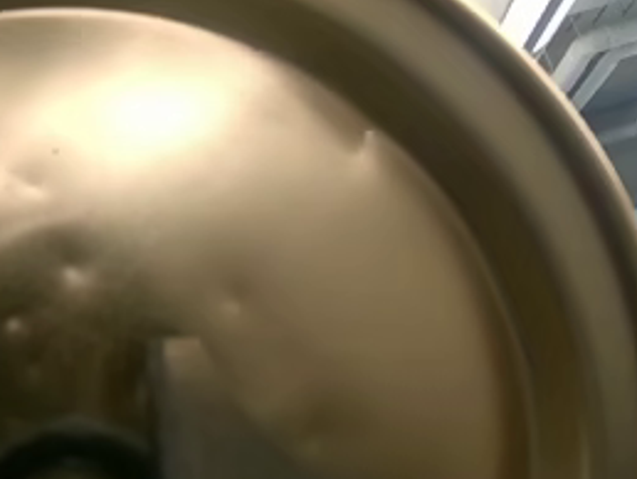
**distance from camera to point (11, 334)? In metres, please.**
0.130 m

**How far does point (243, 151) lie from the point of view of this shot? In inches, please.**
5.4 in

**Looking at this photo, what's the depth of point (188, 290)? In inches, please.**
5.4 in

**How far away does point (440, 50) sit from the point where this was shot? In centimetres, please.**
13.4 cm

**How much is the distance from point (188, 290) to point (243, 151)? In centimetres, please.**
2.1 cm

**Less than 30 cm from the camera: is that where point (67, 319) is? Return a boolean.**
true

